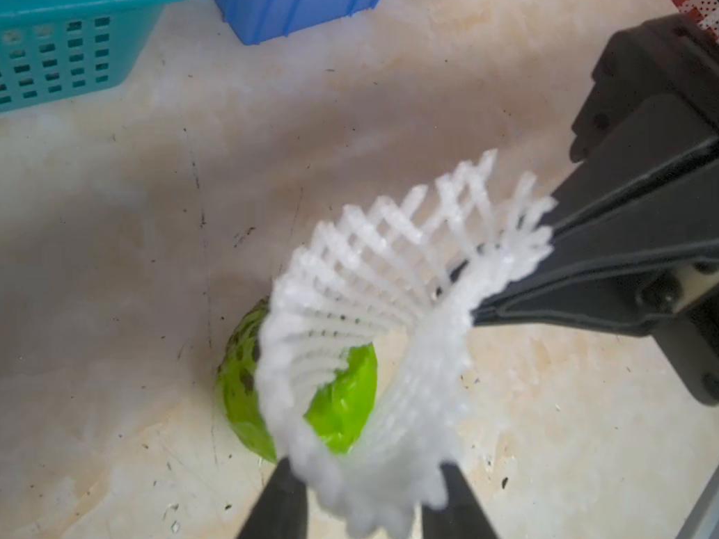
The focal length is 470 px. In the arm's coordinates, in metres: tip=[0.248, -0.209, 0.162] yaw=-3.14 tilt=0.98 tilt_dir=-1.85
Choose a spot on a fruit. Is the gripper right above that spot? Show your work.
Fruit: pixel (337, 406)
Going straight down, the gripper lands at: (239, 469)
Offset right in the picture ≈ 0.025 m
Offset up in the picture ≈ 0.021 m
Picture right, in the arm's axes = (cos(yaw), sin(yaw)) = (cos(-3.14), sin(-3.14)) = (-1.000, -0.002)
Picture up, in the arm's axes = (-sin(yaw), cos(yaw)) = (0.002, -1.000)
Move = offset right × picture right + offset up × picture up = 0.025 × (-1.000, -0.002) + 0.021 × (0.002, -1.000) = (-0.025, -0.021) m
New position = tip + move = (0.248, -0.209) + (-0.025, -0.021) = (0.223, -0.230) m
Length of the move = √((-0.025)² + (-0.021)²) = 0.033 m
Lined up (within 0.02 m)? 0.033 ≥ 0.02, so no
